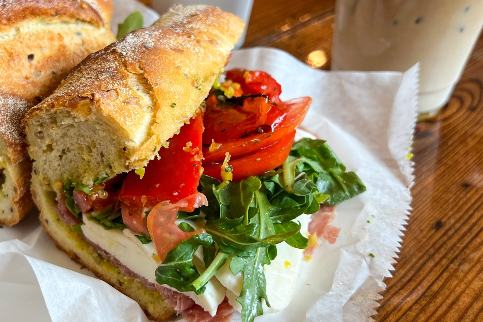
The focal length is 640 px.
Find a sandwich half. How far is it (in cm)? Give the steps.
Pixel: (182, 173)
Endpoints: (74, 68), (294, 282)
Apparent size = sqrt((294 - 74)^2 + (282 - 68)^2) = 307 px
Actual size ≈ 10.6 cm
Distance from the camera = focal length * actual size / apparent size = 640 * 10.6 / 307 = 22.1 cm
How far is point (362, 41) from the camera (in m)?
0.296
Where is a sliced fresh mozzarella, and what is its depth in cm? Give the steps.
Pixel: (146, 259)
Endpoints: (81, 224), (222, 301)
Apparent size = sqrt((222 - 81)^2 + (301 - 224)^2) = 161 px
Actual size ≈ 5.6 cm
Distance from the camera = focal length * actual size / apparent size = 640 * 5.6 / 161 = 22.3 cm
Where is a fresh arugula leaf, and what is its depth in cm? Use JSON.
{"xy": [252, 282], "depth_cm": 20.2}
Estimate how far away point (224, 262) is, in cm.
20.7
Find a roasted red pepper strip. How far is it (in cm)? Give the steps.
Pixel: (261, 139)
Endpoints: (206, 163), (311, 103)
Apparent size = sqrt((311 - 206)^2 + (163 - 103)^2) = 121 px
Actual size ≈ 4.4 cm
Distance from the camera = focal length * actual size / apparent size = 640 * 4.4 / 121 = 23.3 cm
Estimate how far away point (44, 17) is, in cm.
25.2
